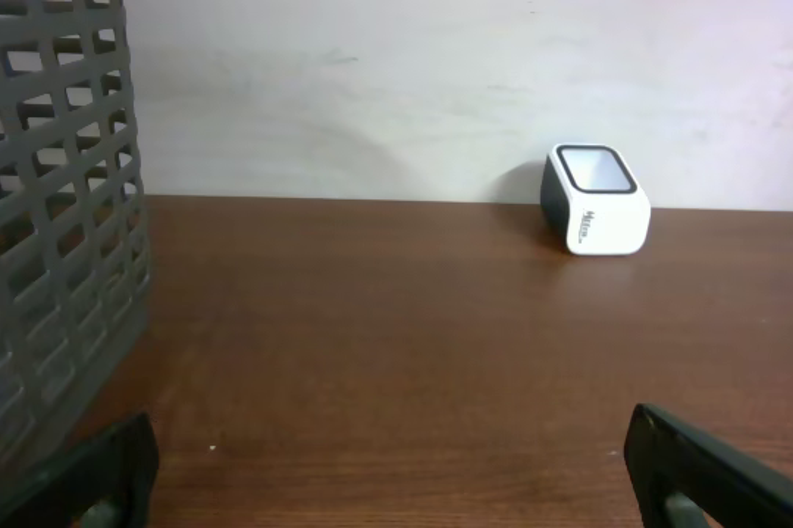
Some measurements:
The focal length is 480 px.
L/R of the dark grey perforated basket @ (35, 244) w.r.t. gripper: Left.
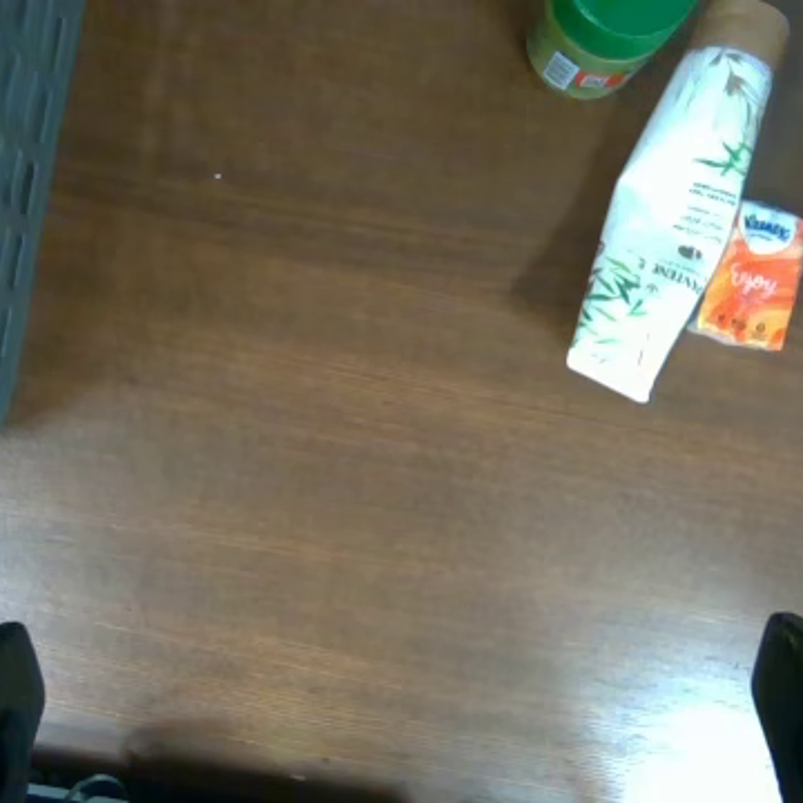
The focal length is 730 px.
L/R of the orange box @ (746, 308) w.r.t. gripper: Right.
